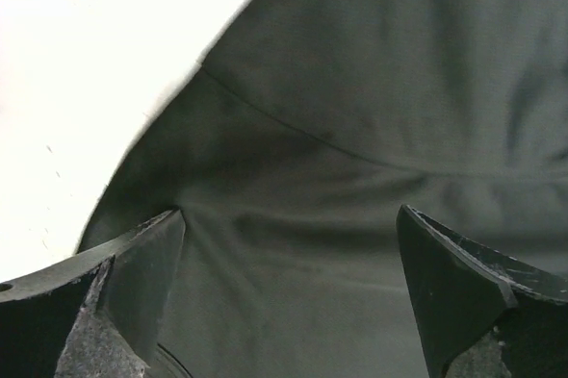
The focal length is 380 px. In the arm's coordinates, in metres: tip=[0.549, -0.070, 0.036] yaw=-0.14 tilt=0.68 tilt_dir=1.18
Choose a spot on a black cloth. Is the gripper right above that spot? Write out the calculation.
Black cloth: pixel (395, 73)
Where the gripper would land: (281, 206)
Offset right in the image: about 0.049 m
Offset up in the image: about 0.056 m
Image right, in the arm's axes = (cos(yaw), sin(yaw)) = (cos(-0.14), sin(-0.14)) = (0.990, -0.140)
Image up, in the arm's axes = (-sin(yaw), cos(yaw)) = (0.140, 0.990)
Move = offset right * image right + offset up * image up = 0.049 * (0.990, -0.140) + 0.056 * (0.140, 0.990) = (0.056, 0.049) m
Goal = tip + move = (0.549, -0.070) + (0.056, 0.049) = (0.605, -0.021) m
Distance to move = sqrt(0.056^2 + 0.049^2) = 0.074 m
Lined up (within 0.02 m)? 0.074 >= 0.02, so no
